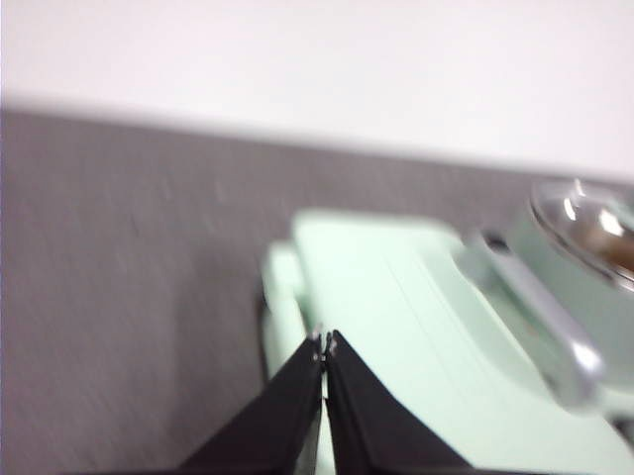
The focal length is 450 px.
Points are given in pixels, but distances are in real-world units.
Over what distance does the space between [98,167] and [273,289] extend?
0.34 m

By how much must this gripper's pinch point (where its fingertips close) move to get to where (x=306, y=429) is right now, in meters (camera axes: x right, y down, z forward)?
(-0.005, 0.009, -0.033)

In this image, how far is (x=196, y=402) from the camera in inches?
12.43

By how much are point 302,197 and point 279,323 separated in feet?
1.02

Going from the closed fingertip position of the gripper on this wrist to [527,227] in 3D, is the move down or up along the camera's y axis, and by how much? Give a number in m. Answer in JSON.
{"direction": "up", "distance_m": 0.038}

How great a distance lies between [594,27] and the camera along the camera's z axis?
76.9 centimetres

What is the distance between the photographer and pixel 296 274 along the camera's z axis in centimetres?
33.2

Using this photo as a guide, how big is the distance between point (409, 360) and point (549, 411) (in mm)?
83

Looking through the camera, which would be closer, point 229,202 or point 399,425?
point 399,425

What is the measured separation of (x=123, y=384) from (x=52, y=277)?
130 millimetres

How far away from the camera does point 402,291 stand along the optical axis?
0.33 m

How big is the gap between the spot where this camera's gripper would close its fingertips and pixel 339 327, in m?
0.17

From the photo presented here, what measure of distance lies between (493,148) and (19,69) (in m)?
0.78

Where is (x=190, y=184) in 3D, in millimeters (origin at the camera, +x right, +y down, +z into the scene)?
(-166, -66, 558)

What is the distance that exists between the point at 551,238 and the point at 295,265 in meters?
0.19

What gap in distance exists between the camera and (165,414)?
0.30 m

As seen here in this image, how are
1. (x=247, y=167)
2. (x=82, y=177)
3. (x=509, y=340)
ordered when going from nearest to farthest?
(x=509, y=340), (x=82, y=177), (x=247, y=167)

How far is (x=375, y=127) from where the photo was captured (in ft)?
2.56

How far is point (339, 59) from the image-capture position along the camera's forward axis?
2.283 feet

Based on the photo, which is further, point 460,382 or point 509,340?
point 509,340

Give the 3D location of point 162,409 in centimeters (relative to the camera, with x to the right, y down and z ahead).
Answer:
(-10.9, 11.6, 30.6)

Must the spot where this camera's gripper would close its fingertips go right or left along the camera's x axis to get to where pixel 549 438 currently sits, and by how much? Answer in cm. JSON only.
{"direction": "right", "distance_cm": 12.1}

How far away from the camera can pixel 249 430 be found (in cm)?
7.6

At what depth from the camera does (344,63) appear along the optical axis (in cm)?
70.1

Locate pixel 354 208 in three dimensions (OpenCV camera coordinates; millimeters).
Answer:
(40, -39, 599)

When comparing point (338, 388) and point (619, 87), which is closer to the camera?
point (338, 388)

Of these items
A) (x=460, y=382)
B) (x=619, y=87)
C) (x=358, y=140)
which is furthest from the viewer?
(x=619, y=87)
